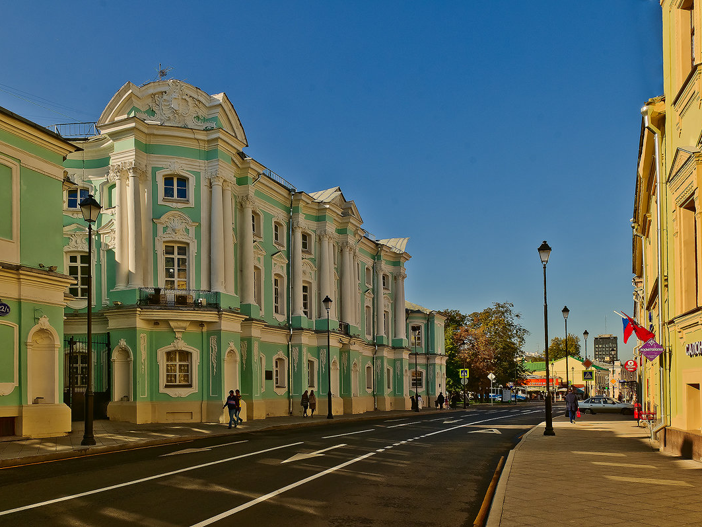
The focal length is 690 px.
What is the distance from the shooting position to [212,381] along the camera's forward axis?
30.1 metres

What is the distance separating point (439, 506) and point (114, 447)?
1085 centimetres

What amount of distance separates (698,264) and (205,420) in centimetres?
2149

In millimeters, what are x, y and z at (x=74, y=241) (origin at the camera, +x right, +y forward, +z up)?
(-12765, 31483, 1008)

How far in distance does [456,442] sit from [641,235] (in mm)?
16847

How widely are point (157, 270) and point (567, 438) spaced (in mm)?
18177

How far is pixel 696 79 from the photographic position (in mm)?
14187

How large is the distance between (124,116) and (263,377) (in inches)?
574

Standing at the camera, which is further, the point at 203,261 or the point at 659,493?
the point at 203,261

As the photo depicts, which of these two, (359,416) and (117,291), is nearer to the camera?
(117,291)

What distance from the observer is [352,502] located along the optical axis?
32.9ft

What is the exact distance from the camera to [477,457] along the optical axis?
17185 millimetres

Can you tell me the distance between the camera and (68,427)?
21010 mm

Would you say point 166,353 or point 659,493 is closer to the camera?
point 659,493

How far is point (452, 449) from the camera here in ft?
61.9

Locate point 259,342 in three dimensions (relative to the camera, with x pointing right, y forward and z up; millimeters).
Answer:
(-4722, 35464, -4101)

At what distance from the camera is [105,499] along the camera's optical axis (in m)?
9.73

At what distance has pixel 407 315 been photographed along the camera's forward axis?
217 feet

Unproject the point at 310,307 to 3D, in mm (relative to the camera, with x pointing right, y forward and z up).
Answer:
(-2473, 42017, -2668)

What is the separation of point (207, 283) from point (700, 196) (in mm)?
21682

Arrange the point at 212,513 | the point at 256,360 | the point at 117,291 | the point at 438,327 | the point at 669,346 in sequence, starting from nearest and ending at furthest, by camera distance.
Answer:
the point at 212,513 → the point at 669,346 → the point at 117,291 → the point at 256,360 → the point at 438,327

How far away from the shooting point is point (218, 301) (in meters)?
30.3

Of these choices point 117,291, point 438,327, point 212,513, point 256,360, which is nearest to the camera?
point 212,513
